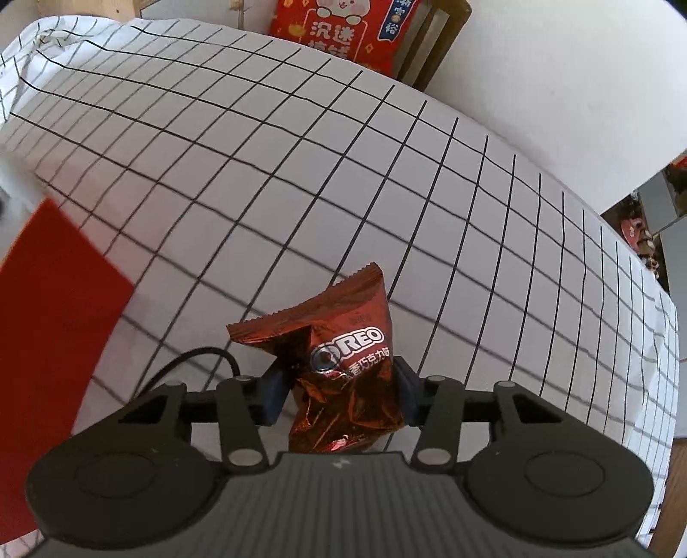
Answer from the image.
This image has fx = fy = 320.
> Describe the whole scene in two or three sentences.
A black gripper holds a shiny reddish-brown Oreo packet over a table covered with a white cloth with a black grid pattern. A plain red object is partly visible on the left, and a red package with a cartoon character and Chinese writing is at the top. A white wall or panel and part of a wooden chair can be seen beyond the table.
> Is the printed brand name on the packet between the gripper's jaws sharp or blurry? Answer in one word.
Sharp
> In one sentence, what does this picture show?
It shows a black gripper with a small, shiny snack packet between its jaws above a checked tablecloth.
> What is the depth value of the crumpled brown Oreo packet located at (343, 378)? Report lengths in inches.
approximately 5.0 in
